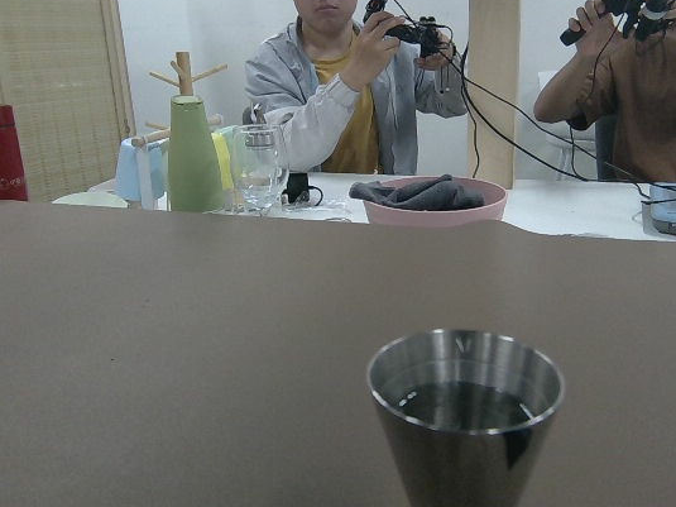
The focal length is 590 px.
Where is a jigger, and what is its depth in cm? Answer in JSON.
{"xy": [469, 400], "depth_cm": 16.2}
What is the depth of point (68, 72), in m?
1.789
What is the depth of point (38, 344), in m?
0.404
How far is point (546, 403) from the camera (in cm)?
14.5
